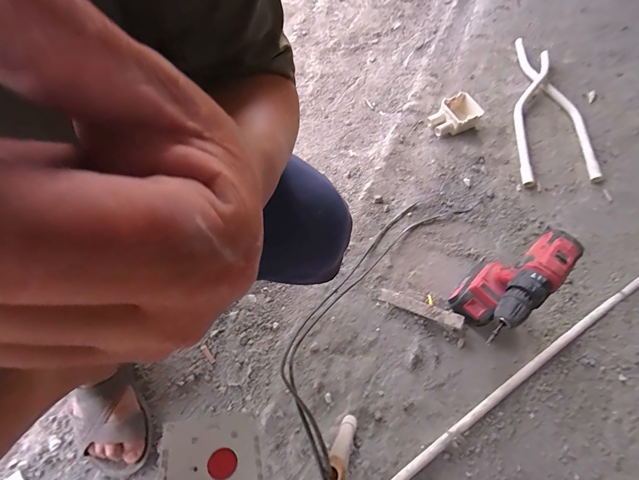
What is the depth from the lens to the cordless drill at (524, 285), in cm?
53.1
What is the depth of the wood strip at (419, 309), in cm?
62.5
